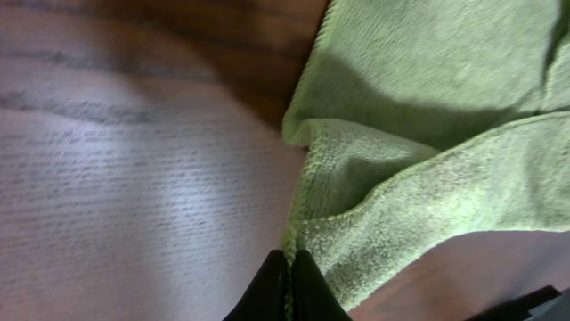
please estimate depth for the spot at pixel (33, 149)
roughly 102mm
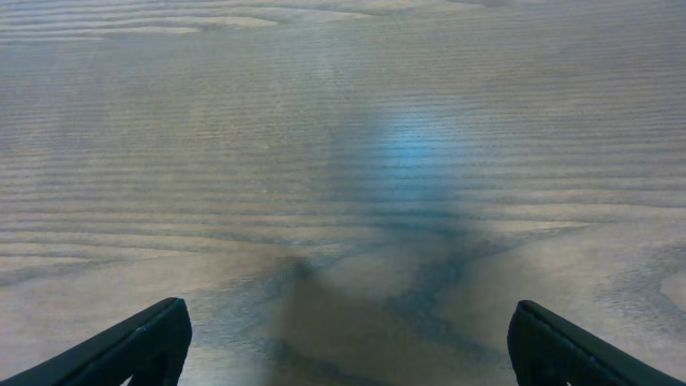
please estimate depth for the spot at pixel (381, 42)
roughly 249mm
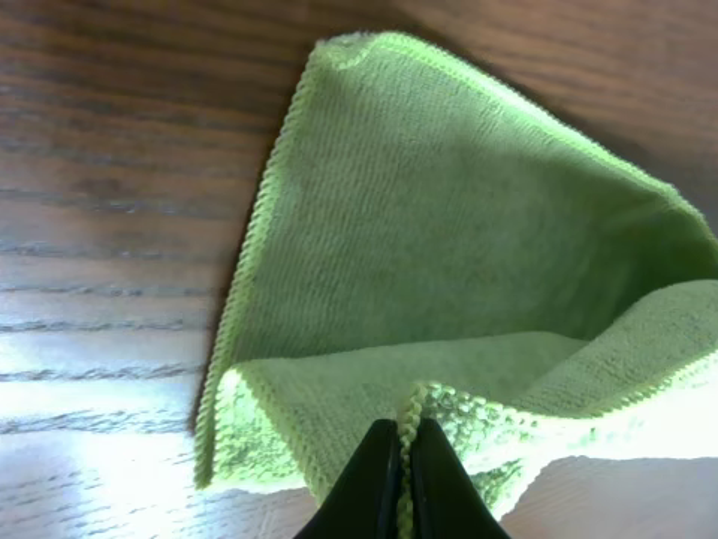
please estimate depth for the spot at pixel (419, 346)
roughly 169mm
